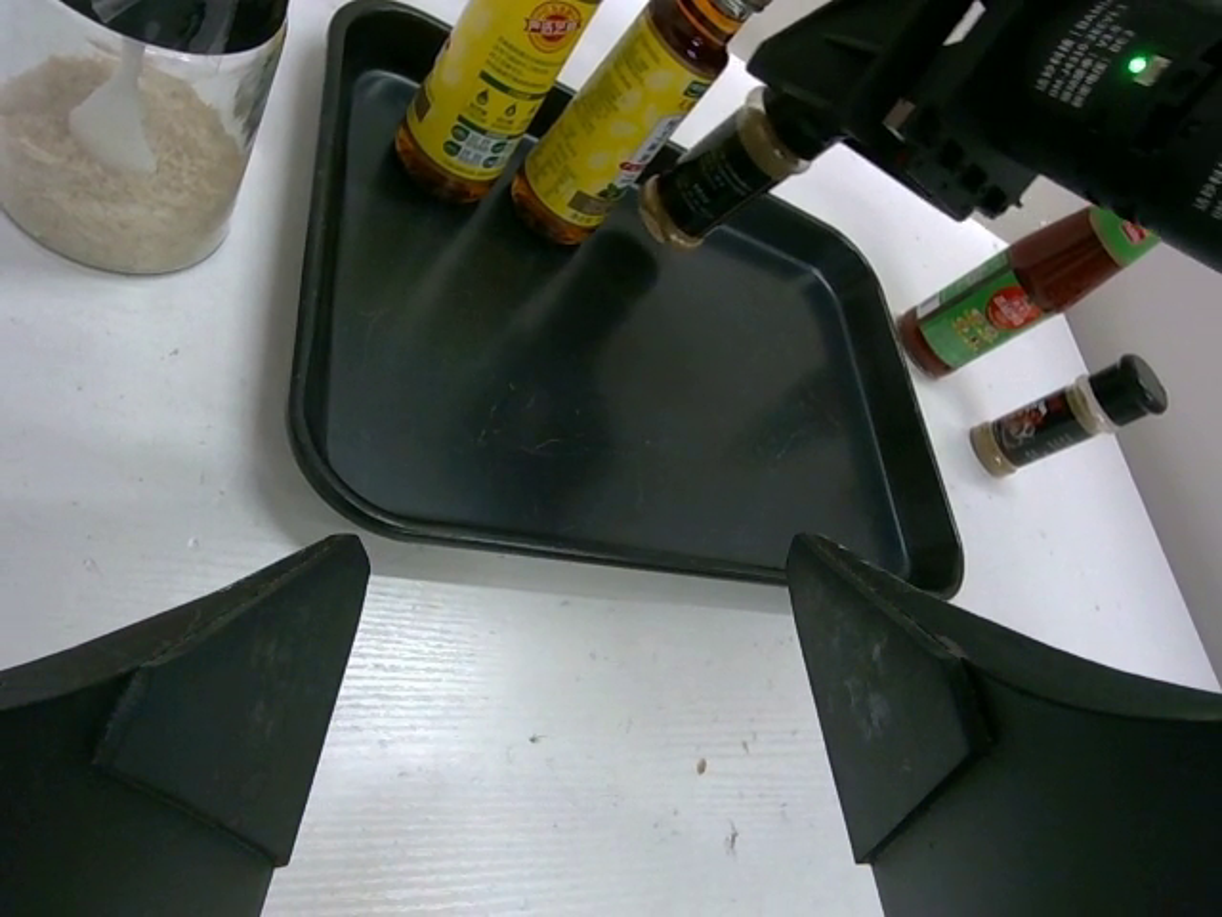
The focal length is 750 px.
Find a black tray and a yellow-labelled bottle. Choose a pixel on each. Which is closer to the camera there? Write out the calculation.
Black tray: at (621, 400), depth ≈ 32.5 cm
Yellow-labelled bottle: at (499, 65), depth ≈ 25.9 cm
Compare the depths: 25.9 < 32.5
Closer to the camera: yellow-labelled bottle
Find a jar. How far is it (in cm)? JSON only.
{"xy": [201, 58], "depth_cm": 16.8}
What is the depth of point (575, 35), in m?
0.26
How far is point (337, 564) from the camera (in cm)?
13.5
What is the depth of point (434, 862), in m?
0.21
